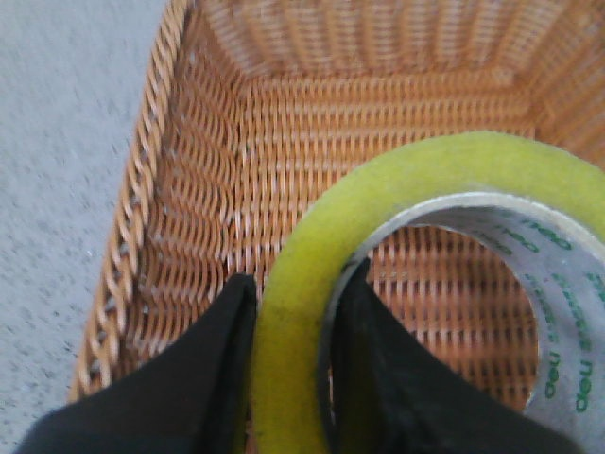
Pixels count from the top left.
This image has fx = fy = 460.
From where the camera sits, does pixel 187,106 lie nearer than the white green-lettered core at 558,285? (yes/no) no
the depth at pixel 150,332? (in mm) 193 millimetres
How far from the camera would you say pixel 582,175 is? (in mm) 110 millimetres
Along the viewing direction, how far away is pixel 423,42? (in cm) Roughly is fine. 28 centimetres
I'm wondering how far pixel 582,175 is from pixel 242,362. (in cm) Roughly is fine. 9 centimetres
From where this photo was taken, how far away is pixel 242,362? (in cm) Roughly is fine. 10 centimetres
